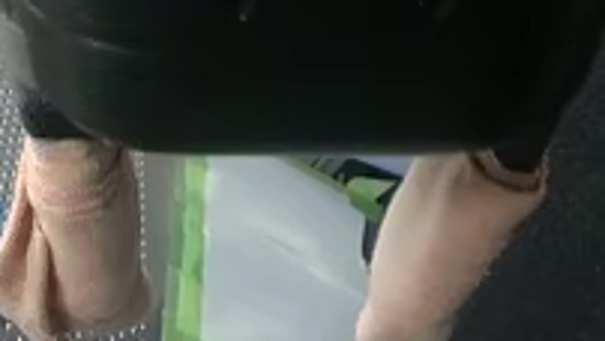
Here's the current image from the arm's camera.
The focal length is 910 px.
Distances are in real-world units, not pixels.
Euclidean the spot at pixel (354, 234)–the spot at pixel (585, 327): 0.36m
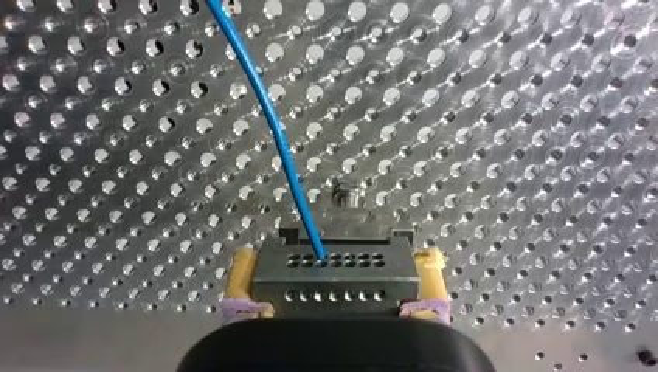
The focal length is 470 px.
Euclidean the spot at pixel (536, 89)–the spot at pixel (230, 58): 0.16m
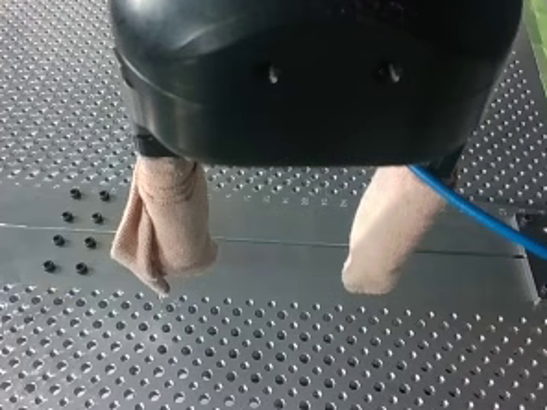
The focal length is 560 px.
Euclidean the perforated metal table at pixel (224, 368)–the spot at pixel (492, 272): 0.27m
